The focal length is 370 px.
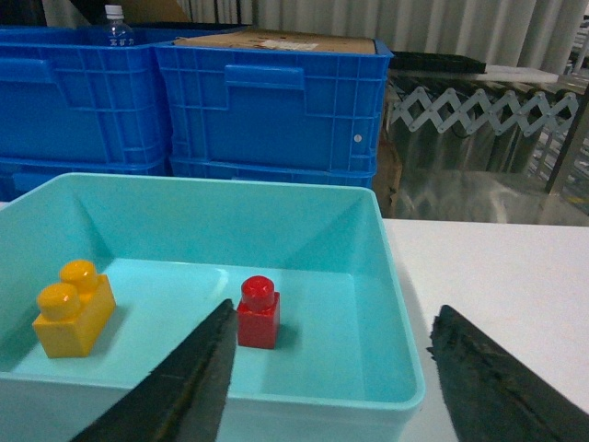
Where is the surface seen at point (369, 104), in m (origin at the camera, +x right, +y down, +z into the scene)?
(0.091, -0.169, 0.492)

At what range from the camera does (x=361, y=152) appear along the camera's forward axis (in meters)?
0.53

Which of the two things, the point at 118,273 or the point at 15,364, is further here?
the point at 118,273

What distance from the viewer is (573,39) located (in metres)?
1.63

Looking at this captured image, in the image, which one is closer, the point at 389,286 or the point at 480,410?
the point at 480,410

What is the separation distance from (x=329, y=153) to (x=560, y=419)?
487 mm

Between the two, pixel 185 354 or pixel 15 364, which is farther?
pixel 15 364

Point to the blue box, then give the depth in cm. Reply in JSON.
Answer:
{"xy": [393, 278], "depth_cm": 23.3}

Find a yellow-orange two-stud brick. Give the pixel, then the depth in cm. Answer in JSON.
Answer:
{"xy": [72, 309], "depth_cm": 27.4}

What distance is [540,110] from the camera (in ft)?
4.07

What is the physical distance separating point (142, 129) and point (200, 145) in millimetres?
81

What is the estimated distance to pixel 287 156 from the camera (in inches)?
21.24

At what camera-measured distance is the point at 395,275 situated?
0.23 meters

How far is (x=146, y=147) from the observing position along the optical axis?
52.8cm

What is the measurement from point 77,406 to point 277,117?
424 millimetres

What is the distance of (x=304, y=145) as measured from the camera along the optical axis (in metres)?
0.53

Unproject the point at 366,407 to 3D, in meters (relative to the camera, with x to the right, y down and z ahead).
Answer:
(0.028, 0.075, 0.156)

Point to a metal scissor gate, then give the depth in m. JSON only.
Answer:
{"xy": [479, 114], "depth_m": 1.267}

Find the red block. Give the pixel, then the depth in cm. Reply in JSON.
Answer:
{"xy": [259, 313], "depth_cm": 28.6}

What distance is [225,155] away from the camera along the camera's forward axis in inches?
21.63

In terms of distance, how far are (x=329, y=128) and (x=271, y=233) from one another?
0.20m
